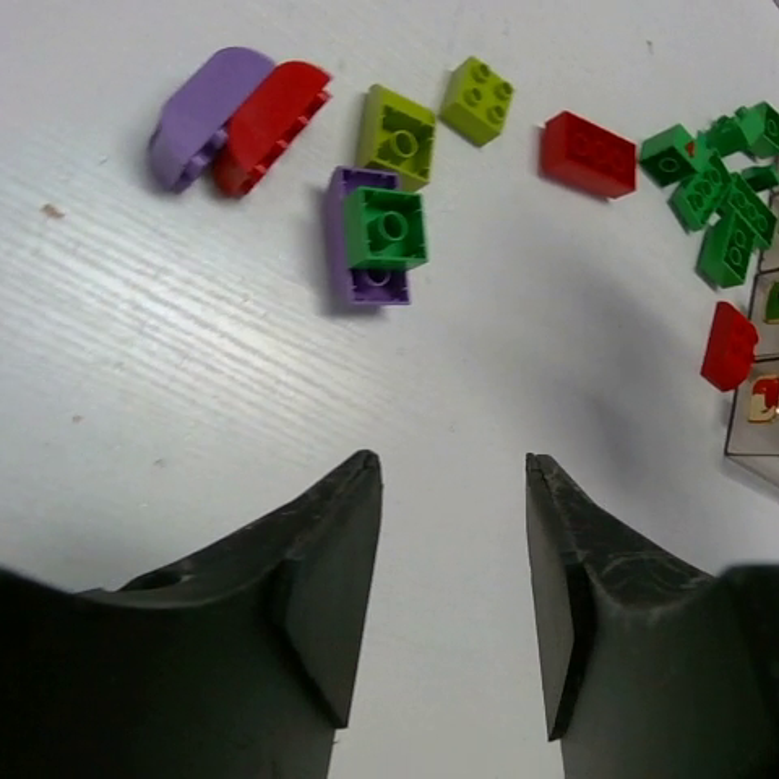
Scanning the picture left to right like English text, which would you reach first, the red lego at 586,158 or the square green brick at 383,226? The square green brick.
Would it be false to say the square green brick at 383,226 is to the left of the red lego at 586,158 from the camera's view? No.
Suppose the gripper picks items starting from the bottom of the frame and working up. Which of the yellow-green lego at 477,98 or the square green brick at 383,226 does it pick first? The square green brick.
